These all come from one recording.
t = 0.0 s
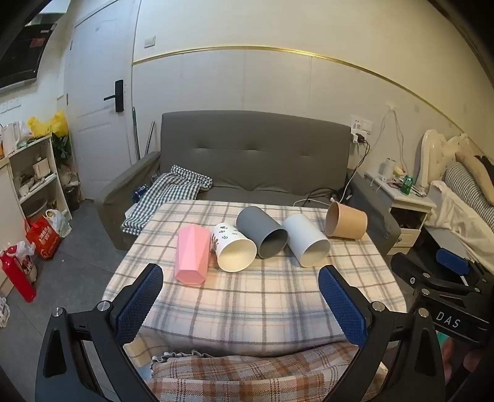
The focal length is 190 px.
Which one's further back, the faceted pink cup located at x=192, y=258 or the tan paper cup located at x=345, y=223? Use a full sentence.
For the faceted pink cup located at x=192, y=258 versus the tan paper cup located at x=345, y=223, the deeper object is the tan paper cup.

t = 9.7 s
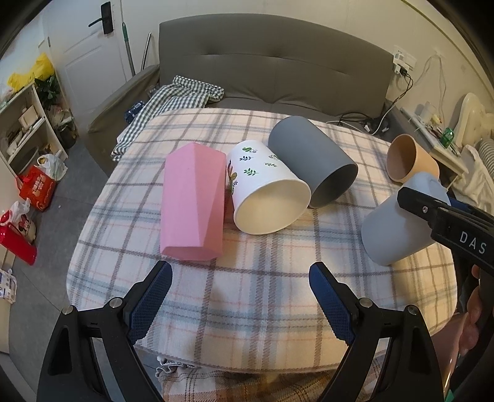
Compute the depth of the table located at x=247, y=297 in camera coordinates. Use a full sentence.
The distance between the lens and the table located at x=247, y=297 is 15.6 cm.

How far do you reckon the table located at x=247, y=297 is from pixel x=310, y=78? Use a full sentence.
A string stretched from the table located at x=247, y=297 to pixel x=310, y=78 would measure 89.6 cm.

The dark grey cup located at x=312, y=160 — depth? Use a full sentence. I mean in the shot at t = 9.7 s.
The picture puts the dark grey cup located at x=312, y=160 at a depth of 17.2 cm.

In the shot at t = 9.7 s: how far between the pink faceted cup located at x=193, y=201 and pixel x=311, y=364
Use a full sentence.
Measured point to point, the pink faceted cup located at x=193, y=201 and pixel x=311, y=364 are 17.6 cm apart.

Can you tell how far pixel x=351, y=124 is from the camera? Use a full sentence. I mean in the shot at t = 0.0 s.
The picture puts pixel x=351, y=124 at a depth of 96.4 cm.

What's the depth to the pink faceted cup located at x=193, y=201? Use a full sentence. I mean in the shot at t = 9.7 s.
The distance from the camera to the pink faceted cup located at x=193, y=201 is 14.3 cm.

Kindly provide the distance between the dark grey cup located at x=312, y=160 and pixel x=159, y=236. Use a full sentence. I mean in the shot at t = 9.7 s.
The estimated distance from pixel x=159, y=236 to the dark grey cup located at x=312, y=160 is 17.3 cm.

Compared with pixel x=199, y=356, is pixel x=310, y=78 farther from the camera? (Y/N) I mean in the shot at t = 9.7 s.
Y

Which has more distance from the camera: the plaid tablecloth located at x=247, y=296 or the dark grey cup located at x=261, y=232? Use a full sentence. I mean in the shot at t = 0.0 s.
Comparing the plaid tablecloth located at x=247, y=296 and the dark grey cup located at x=261, y=232, the more distant object is the dark grey cup.

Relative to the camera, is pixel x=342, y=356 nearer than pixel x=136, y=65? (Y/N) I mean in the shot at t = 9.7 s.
Y

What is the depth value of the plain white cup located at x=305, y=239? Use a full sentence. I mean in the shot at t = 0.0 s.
The estimated depth of the plain white cup located at x=305, y=239 from the camera is 32.9 cm.

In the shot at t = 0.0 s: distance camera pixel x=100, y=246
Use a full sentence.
The estimated depth of pixel x=100, y=246 from the camera is 103.9 cm.

